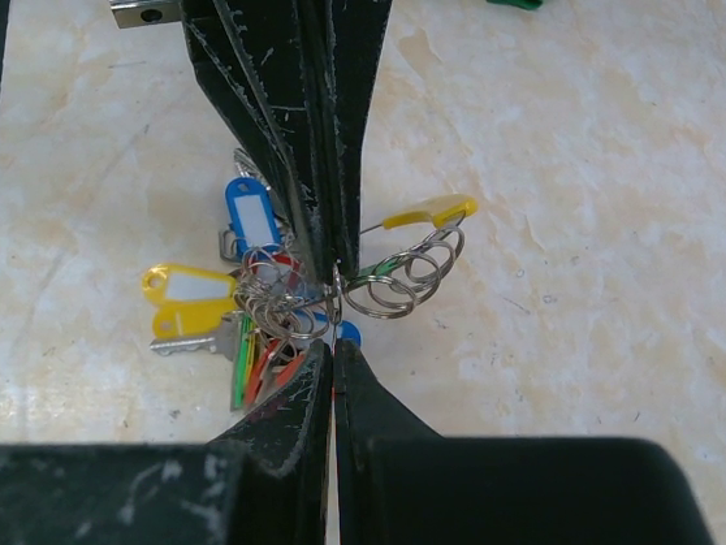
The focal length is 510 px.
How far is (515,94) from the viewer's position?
0.372m

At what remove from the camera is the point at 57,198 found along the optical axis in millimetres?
247

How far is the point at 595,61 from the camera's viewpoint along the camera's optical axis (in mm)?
414

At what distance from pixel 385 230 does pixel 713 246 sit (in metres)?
0.271

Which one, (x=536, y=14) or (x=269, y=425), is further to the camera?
(x=536, y=14)

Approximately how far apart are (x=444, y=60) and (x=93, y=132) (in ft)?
0.764

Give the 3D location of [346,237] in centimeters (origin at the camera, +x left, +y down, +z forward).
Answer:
(0.5, -1.0, 14.2)

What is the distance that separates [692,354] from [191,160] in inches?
13.75

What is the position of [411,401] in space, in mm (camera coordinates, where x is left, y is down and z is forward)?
(-26, 70, 275)

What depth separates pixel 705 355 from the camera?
356 millimetres

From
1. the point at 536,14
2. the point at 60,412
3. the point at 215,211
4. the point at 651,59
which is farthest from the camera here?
the point at 651,59

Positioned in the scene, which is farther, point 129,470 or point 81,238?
point 81,238

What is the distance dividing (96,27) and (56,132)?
7.0cm

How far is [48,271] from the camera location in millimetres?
235

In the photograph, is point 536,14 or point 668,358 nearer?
point 668,358

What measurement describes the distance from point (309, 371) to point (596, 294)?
28.0 centimetres

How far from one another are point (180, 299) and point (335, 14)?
0.586 ft

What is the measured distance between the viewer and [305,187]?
131 mm

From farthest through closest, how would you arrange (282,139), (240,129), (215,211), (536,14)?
1. (536,14)
2. (215,211)
3. (240,129)
4. (282,139)

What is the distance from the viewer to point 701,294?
0.373m

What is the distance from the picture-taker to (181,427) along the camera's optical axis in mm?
233

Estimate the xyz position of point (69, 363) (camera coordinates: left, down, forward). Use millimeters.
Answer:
(133, 41, 226)

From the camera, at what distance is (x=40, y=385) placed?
0.720 ft
